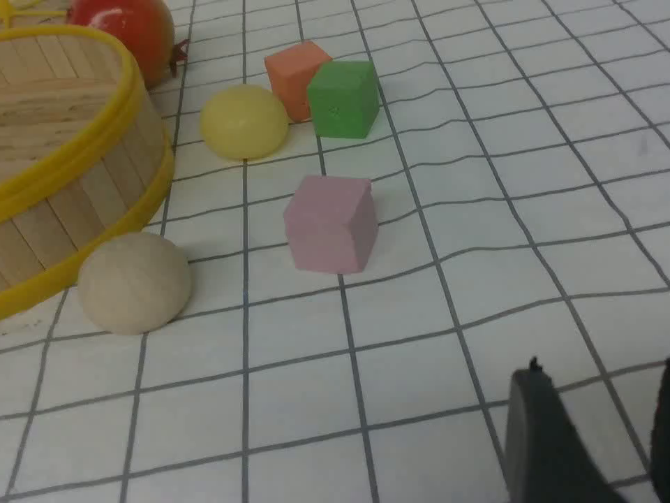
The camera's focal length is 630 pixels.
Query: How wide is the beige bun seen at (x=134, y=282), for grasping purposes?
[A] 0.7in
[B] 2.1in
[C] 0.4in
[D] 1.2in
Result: B
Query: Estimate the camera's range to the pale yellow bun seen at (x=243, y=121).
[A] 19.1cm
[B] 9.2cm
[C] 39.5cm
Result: C
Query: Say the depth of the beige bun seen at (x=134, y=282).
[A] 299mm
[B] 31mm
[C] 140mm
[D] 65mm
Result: A
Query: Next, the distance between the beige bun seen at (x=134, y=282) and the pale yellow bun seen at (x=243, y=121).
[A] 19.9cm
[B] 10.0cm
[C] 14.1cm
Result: C
